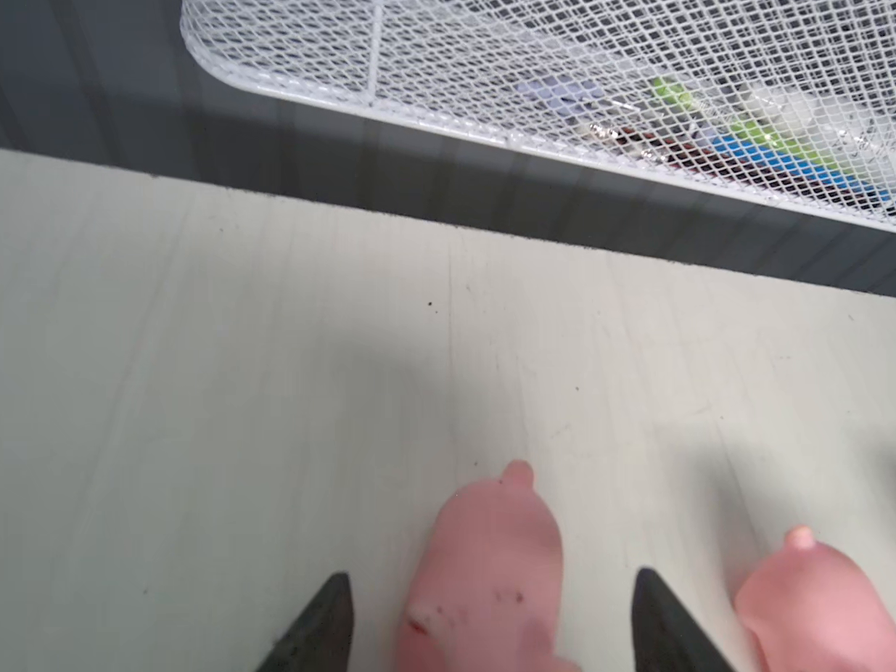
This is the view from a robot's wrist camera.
Estimate how far from the lens the pig seen at x=479, y=662 is. 0.085 metres.
